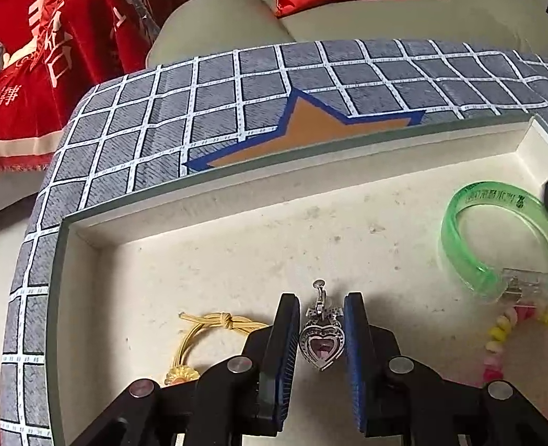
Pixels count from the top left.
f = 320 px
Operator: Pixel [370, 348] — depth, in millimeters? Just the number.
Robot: 85
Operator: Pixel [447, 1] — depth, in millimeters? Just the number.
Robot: 546
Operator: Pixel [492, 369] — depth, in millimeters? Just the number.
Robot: 102
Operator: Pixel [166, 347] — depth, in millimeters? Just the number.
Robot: 136
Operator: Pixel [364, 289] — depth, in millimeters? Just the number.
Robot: 138
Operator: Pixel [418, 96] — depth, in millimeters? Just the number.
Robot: 217
